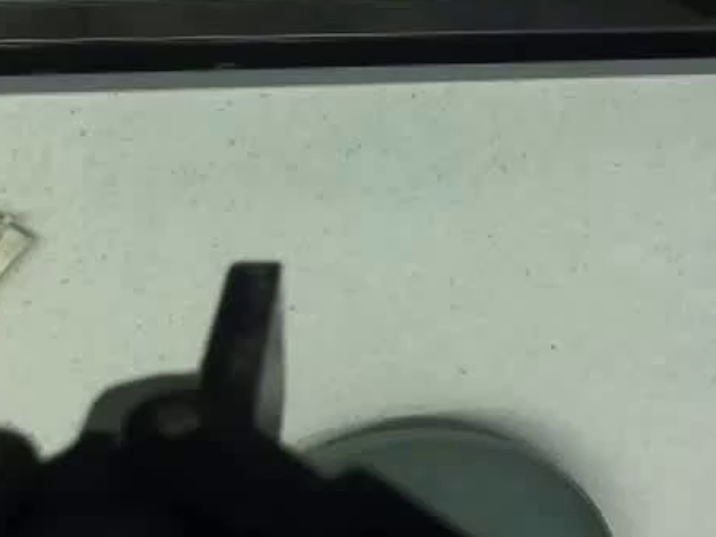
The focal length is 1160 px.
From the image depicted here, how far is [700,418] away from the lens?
64.7 centimetres

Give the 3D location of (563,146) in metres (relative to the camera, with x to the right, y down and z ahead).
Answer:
(0.099, -0.059, 0.556)

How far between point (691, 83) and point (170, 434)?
487 millimetres

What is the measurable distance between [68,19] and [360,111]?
162mm

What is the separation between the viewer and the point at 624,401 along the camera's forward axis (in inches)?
24.81

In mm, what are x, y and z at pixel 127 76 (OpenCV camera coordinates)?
(-103, -86, 513)

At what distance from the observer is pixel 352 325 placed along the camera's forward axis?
1.886 ft

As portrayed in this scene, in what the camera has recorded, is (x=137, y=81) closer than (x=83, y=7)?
Yes

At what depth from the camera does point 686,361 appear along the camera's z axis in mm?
627

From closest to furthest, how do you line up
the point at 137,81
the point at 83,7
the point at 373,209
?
the point at 137,81 < the point at 373,209 < the point at 83,7

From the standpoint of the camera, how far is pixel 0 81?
0.501 metres

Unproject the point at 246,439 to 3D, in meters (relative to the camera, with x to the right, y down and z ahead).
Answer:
(-0.011, 0.017, 0.116)

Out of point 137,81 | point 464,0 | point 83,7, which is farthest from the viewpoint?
point 464,0

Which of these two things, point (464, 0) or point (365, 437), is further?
point (464, 0)

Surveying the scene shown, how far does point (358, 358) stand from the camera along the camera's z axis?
0.585 m

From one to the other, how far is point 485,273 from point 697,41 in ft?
0.557

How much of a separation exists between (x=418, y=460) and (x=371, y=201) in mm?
137

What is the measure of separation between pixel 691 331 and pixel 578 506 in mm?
108

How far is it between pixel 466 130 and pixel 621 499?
24.5 cm

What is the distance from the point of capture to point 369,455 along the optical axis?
59.0 centimetres

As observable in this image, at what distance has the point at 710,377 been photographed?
0.635 m

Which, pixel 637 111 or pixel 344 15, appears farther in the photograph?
pixel 344 15

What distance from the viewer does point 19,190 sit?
0.509m
